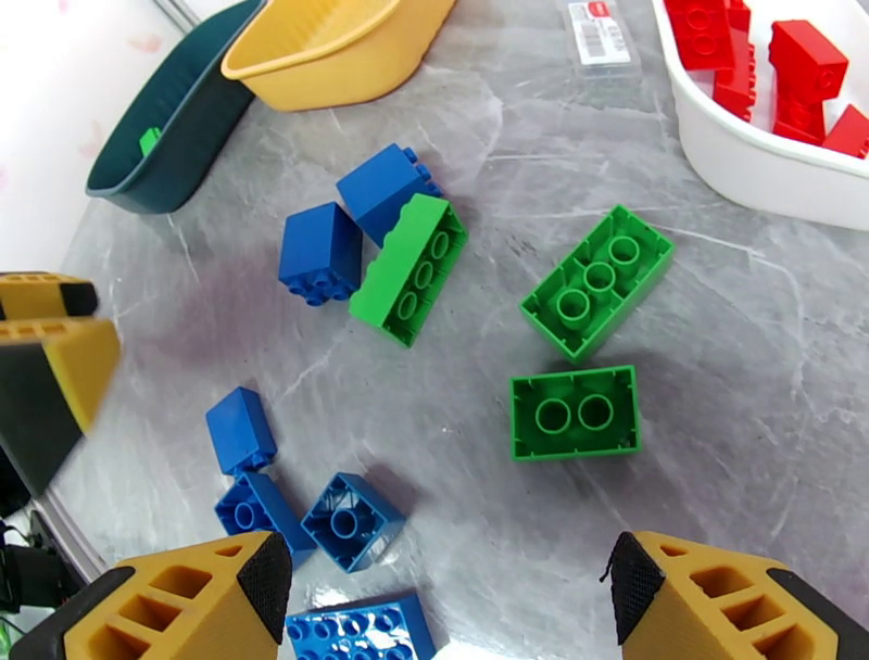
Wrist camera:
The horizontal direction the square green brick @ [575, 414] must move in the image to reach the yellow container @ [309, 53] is left.
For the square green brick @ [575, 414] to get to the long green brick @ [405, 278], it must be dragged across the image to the left.
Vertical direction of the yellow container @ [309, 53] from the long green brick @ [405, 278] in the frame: up
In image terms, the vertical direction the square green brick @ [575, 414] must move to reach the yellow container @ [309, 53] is up.
